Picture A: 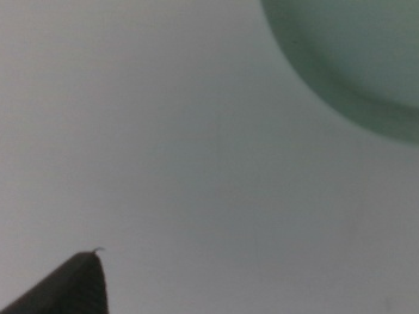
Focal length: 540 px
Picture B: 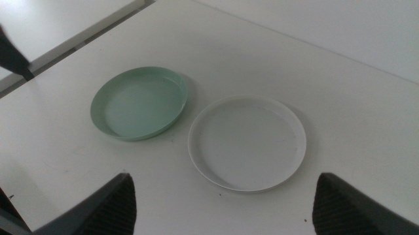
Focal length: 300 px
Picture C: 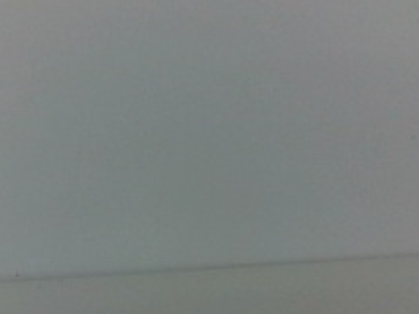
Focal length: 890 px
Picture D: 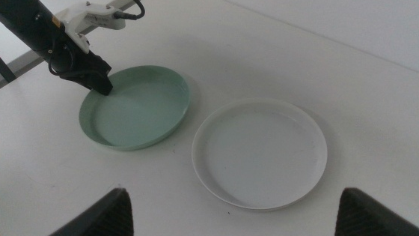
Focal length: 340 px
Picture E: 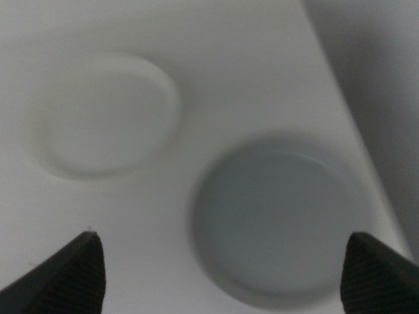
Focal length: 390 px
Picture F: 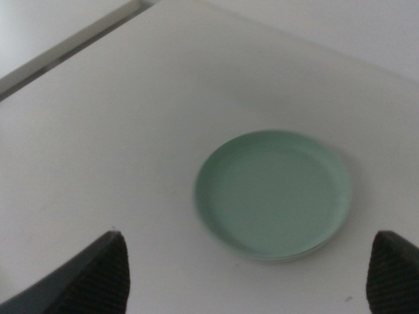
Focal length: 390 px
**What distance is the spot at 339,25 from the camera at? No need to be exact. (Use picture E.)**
About 27 in.

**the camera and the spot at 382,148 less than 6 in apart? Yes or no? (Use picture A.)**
No.

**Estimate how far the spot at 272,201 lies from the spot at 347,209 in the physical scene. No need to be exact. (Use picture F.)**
Roughly 3 in.

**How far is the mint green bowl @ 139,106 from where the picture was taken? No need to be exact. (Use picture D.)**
About 23 in from the camera.

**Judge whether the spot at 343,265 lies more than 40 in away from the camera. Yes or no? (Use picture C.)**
No.

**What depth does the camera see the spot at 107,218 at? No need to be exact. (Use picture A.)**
Approximately 11 in.

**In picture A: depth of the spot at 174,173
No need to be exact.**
I'd say 11 in.

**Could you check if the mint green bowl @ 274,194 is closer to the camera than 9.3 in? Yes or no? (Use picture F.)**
No.

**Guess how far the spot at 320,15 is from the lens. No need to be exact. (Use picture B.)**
Estimated at 23 in.

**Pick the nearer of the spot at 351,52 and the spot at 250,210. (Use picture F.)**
The spot at 250,210 is in front.

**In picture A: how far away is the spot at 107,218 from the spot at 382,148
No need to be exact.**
About 6 in apart.

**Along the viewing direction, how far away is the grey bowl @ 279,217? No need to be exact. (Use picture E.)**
Looks like 16 in.

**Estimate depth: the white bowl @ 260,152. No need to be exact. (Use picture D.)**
19 in or so.

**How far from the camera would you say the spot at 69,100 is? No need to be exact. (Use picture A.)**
It's about 11 in away.

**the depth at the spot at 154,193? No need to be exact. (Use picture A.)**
It's 11 in away.

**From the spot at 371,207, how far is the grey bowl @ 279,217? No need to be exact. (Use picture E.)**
Estimated: 4 in.

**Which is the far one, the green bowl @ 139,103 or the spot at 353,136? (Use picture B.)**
The green bowl @ 139,103 sits farther back.

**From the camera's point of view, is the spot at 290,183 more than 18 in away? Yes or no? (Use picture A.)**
No.

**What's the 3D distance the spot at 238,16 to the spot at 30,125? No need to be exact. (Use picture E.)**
About 13 in apart.

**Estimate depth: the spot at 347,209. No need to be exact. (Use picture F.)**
The camera is 18 in from the spot at 347,209.

